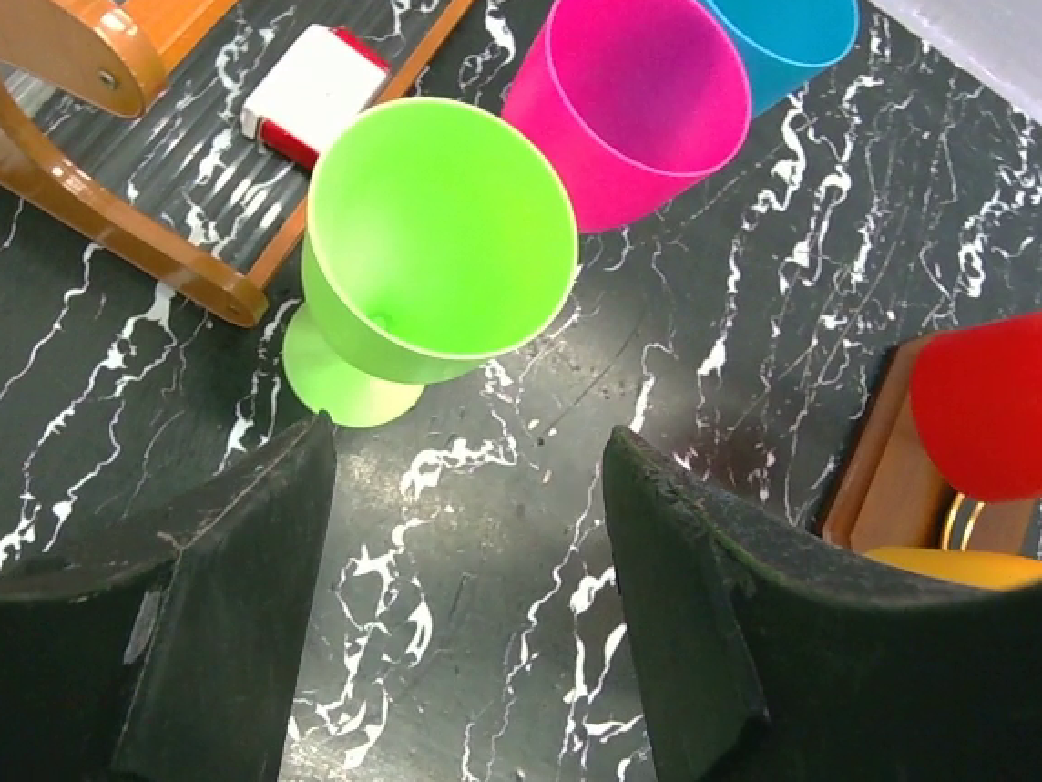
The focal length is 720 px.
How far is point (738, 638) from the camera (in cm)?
7.2
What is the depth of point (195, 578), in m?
0.08
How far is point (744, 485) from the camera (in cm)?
41.6
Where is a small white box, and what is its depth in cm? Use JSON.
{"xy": [330, 72], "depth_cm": 37.3}
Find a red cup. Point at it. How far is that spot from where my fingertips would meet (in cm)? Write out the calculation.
Where the fingertips would meet: pixel (464, 440), depth ≈ 14.9 cm
Red cup: pixel (990, 385), depth ≈ 30.0 cm
Forward = object depth - fingertip depth = 30.0 - 14.9 = 15.1 cm
Right of the fingertips ≈ 22.2 cm
Down from the fingertips ≈ -0.4 cm
Straight-line distance = sqrt(forward^2 + right^2 + down^2) = sqrt(15.1^2 + 22.2^2 + (-0.4)^2) = 26.9 cm
